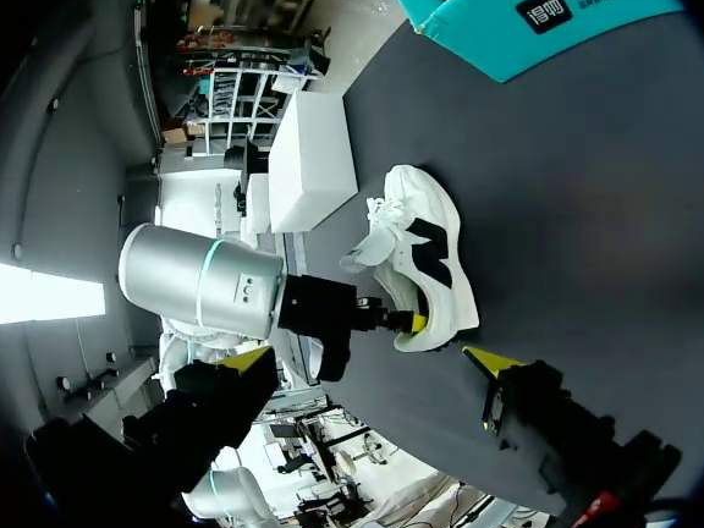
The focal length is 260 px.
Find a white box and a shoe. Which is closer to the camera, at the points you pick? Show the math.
White box: at (311, 161), depth ~ 53.9 cm
Shoe: at (408, 245), depth ~ 34.0 cm
Depths: 34.0 < 53.9
Closer: shoe
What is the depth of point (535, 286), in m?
0.27
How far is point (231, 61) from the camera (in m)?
2.00
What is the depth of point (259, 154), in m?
3.28
